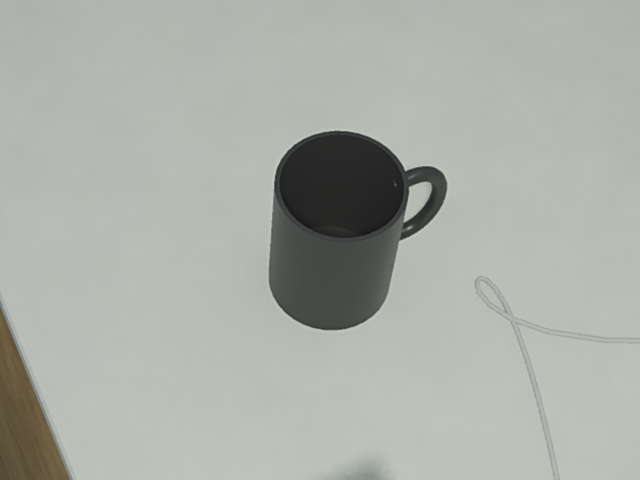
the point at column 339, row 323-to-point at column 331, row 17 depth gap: 14.6 centimetres
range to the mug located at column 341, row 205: 88.3 centimetres
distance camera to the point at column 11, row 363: 156.1 centimetres
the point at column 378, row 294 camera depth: 85.4 centimetres
